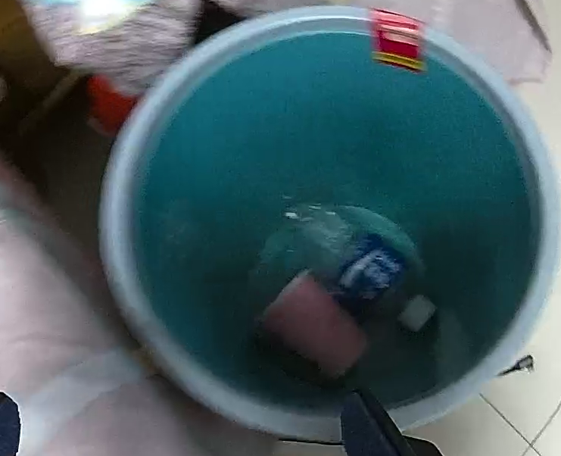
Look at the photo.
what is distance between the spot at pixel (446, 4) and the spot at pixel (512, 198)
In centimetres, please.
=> ~24.0 cm.
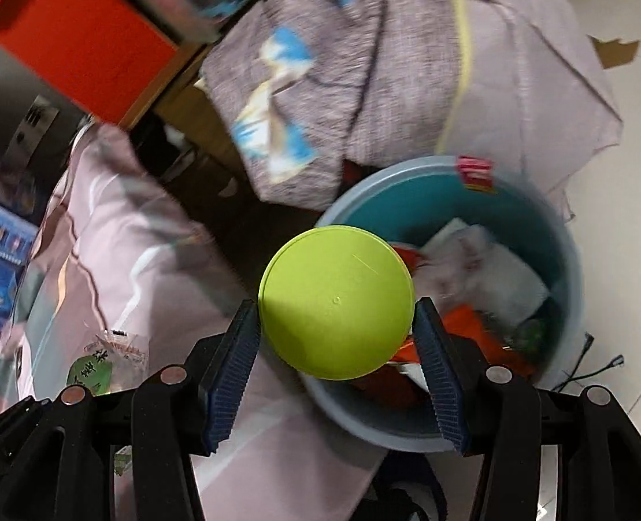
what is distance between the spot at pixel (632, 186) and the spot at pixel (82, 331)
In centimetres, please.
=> ~96.8 cm.
